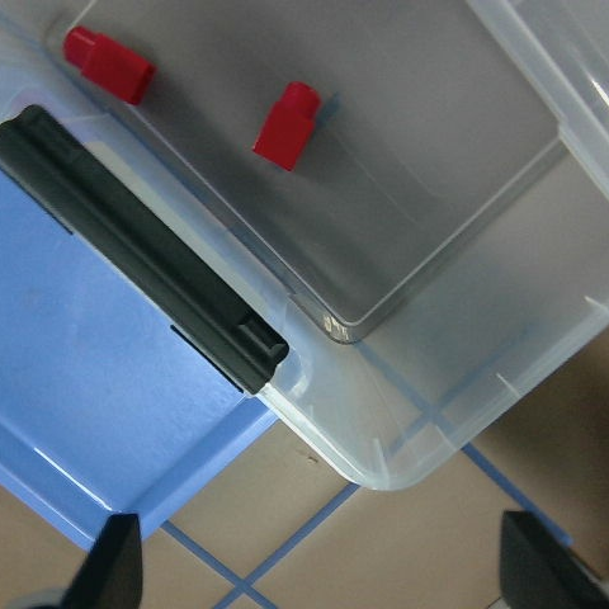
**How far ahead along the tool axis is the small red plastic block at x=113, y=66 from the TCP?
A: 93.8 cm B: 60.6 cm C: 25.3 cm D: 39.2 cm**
C

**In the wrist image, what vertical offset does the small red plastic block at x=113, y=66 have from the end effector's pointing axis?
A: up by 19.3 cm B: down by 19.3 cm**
A

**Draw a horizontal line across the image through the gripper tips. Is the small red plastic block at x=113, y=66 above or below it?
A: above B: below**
A

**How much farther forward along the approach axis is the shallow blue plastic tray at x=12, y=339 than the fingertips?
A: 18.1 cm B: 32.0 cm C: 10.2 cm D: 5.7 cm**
B

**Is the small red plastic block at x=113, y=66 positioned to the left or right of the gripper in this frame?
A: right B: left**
B

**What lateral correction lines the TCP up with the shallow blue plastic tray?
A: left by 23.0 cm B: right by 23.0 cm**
A

